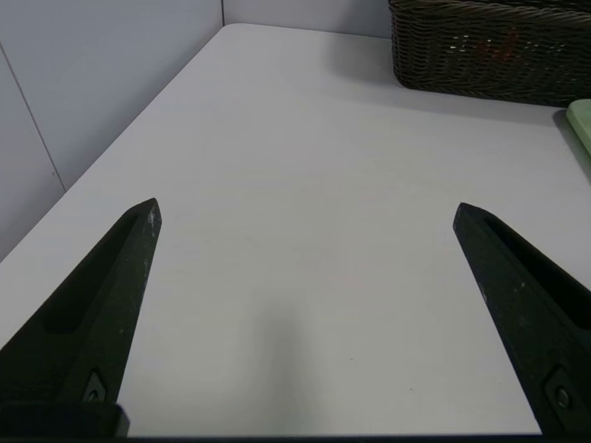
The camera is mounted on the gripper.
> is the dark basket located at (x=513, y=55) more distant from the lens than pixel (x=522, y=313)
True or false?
true
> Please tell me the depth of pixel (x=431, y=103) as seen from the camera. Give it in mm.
~433 mm
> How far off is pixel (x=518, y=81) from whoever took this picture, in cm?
~42.4 cm
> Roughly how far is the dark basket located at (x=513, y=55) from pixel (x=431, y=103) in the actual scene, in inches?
~3.3 in
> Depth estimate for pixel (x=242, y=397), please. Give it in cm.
~19.4 cm
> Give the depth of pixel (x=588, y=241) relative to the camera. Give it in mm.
~288 mm
